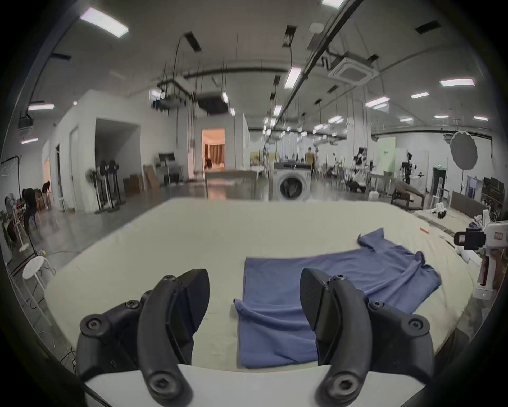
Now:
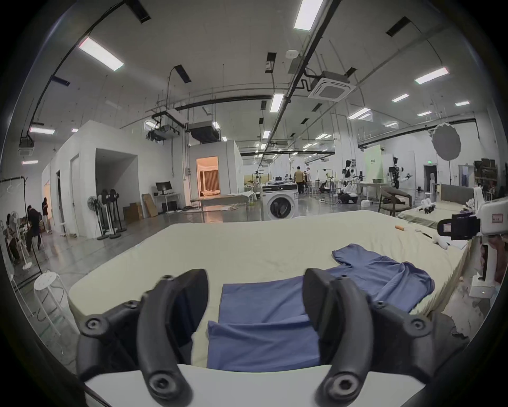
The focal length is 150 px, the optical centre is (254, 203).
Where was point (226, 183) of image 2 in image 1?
[232, 157]
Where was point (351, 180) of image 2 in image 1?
[362, 169]
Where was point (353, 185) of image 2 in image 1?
[362, 174]
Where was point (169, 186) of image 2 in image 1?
[172, 158]
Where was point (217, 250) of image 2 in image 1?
[227, 237]
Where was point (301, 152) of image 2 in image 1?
[310, 133]
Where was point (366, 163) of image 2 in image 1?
[378, 154]
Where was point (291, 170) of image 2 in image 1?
[299, 150]
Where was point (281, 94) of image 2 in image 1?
[298, 70]
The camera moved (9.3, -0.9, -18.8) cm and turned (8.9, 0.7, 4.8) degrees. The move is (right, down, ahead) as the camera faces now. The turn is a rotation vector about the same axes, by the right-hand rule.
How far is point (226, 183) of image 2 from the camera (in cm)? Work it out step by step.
In image 1: (232, 157)
Lens distortion: small
Corrected for the turn = (232, 157) rotated by (-8.9, -0.7, -4.8) degrees = (228, 183)
Disparity in x = 228 - 226 = 2 px, too small to triangulate
Depth ≈ 722.3 cm
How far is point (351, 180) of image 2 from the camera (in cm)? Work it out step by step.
In image 1: (362, 169)
Lens distortion: too large to triangulate
Depth ≈ 456.4 cm
